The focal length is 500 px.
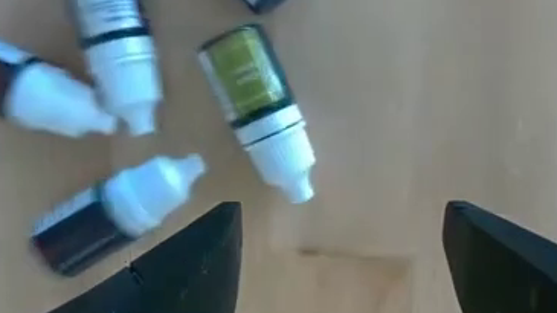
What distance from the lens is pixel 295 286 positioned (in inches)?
5.80

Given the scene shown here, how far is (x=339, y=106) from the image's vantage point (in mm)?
142

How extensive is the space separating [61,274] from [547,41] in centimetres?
14.9

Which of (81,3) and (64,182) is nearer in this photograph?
(81,3)

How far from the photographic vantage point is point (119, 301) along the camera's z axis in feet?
0.213

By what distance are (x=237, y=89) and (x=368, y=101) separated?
3.9cm

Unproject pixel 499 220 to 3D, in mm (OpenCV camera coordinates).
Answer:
(42, 12, 93)

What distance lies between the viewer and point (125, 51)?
0.426ft

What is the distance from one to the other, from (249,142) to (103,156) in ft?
0.153

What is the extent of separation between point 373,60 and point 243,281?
7.5 centimetres

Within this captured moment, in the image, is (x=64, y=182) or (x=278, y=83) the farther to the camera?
(x=64, y=182)

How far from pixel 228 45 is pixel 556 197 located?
103 mm

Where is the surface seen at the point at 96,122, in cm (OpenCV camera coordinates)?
(-4.8, -0.9, 13.5)

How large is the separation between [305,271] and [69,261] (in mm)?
65

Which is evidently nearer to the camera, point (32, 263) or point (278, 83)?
point (278, 83)

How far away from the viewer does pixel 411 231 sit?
0.144 m

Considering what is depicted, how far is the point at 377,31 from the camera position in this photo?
13.9 centimetres

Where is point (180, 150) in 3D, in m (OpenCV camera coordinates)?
(-0.028, -0.002, 0.146)

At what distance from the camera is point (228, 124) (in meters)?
0.144

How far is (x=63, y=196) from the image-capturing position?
0.150m

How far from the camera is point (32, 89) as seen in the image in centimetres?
13.2
